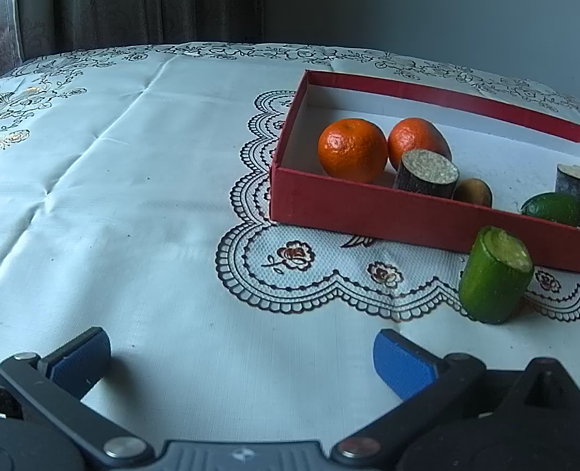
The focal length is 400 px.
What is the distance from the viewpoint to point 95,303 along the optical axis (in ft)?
0.522

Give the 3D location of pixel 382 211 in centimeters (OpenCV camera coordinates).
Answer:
(4.6, -1.2, 19.5)

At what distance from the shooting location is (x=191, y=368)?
141 mm

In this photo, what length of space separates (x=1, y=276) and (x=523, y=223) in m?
0.267

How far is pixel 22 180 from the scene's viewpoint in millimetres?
228

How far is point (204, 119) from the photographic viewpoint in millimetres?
312

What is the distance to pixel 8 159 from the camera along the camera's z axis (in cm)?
25.2

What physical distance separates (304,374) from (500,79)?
0.612 meters

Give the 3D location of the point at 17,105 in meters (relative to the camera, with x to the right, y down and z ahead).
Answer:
(-0.290, -0.143, 0.343)

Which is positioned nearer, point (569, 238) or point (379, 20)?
point (569, 238)

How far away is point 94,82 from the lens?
388 mm

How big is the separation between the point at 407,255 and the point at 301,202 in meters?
0.061

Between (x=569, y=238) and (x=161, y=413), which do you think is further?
(x=569, y=238)

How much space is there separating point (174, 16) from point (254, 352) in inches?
34.88

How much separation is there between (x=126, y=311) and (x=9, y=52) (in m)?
0.634

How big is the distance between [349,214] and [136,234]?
10.9 centimetres

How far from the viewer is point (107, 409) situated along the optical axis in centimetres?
12.2

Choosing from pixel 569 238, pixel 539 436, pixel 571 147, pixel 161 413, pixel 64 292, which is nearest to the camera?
pixel 539 436

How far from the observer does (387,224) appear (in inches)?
7.88

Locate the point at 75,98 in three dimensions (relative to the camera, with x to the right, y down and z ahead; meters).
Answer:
(-0.218, -0.144, 0.353)

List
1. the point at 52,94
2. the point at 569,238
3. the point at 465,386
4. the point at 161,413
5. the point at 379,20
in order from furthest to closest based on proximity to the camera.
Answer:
the point at 379,20
the point at 52,94
the point at 569,238
the point at 161,413
the point at 465,386

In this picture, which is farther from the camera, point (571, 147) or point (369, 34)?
point (369, 34)

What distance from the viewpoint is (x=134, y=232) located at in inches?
7.75
